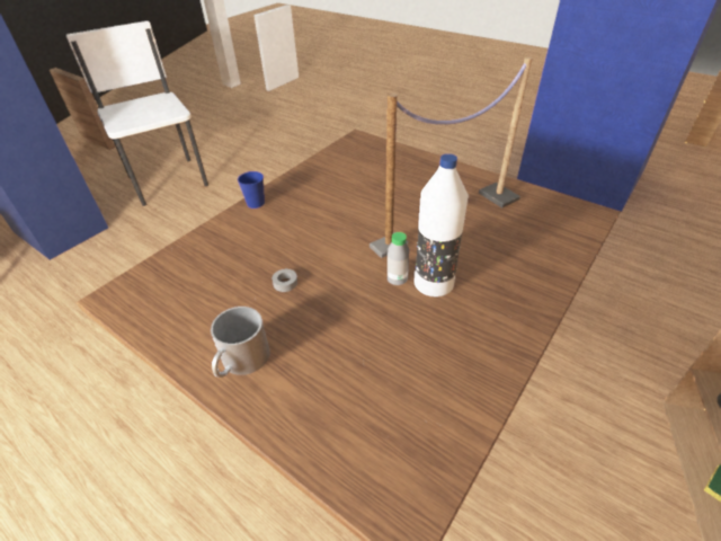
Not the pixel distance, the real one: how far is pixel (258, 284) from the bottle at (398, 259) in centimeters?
32.4 centimetres

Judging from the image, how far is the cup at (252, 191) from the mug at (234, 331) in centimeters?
46.0 centimetres

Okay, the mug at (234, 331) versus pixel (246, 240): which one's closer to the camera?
the mug at (234, 331)

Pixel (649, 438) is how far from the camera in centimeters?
155.0 centimetres

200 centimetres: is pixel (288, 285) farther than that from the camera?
no

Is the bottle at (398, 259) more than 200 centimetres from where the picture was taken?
no

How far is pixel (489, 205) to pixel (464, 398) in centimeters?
61.4 centimetres

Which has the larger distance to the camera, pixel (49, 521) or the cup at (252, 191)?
pixel (49, 521)

